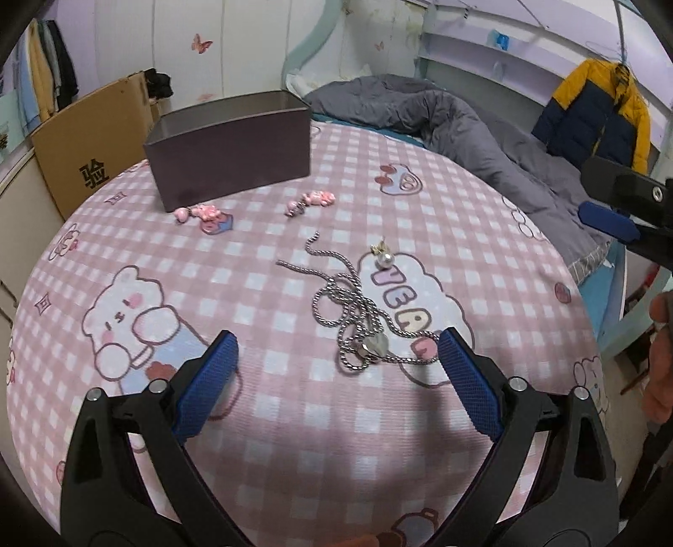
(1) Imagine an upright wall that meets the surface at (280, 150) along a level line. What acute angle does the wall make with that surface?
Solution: 0°
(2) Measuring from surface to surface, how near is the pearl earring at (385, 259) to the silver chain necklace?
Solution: 1.7 cm
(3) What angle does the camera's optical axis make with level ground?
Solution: 52°
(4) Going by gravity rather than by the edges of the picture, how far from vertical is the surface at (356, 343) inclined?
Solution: 89°
